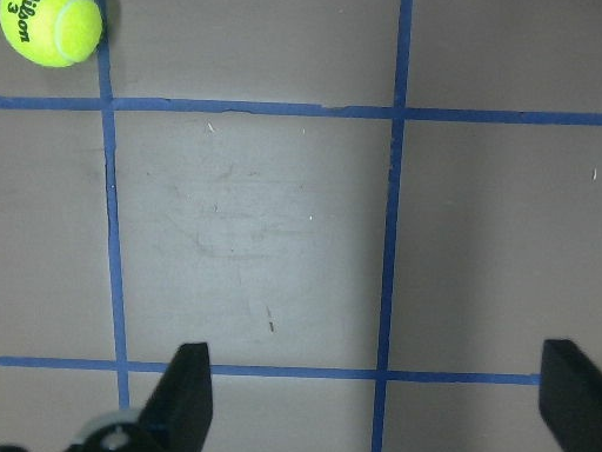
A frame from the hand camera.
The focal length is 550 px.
Which of the spot at pixel (288,345) and the spot at pixel (25,41) is the camera farther from?
[1] the spot at pixel (25,41)
[2] the spot at pixel (288,345)
Answer: [2] the spot at pixel (288,345)
which one closer to camera, the spot at pixel (38,449) or the spot at pixel (503,210)?
[1] the spot at pixel (503,210)
[2] the spot at pixel (38,449)
Answer: [1] the spot at pixel (503,210)
How far is the spot at pixel (77,279) from the spot at pixel (25,41)?
[1] 137 millimetres
[2] 205 millimetres
Answer: [2] 205 millimetres
farther from camera: the spot at pixel (273,54) than the spot at pixel (243,389)?
[1] No
[2] Yes
Answer: [1] No
How far does the camera sit from the spot at pixel (77,279)?
[1] 251 millimetres
[2] 498 millimetres
Answer: [2] 498 millimetres
The spot at pixel (273,54) is how far from the spot at pixel (38,449)?
[1] 432 millimetres
[2] 205 millimetres
Answer: [1] 432 millimetres
Estimate the true distance between the spot at pixel (288,345) and the spot at pixel (243,389).
[1] 157 millimetres
[2] 61 millimetres
[3] 38 millimetres
[4] 98 millimetres
Answer: [2] 61 millimetres
